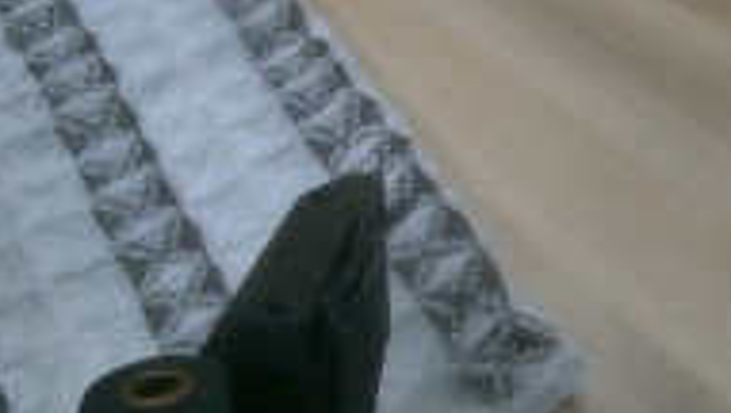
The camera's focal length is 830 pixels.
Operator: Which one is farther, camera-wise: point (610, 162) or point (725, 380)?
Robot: point (610, 162)
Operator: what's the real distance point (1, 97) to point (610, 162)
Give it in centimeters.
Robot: 11.4
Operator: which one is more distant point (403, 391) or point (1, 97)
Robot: point (1, 97)
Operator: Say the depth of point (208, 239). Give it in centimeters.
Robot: 14.3
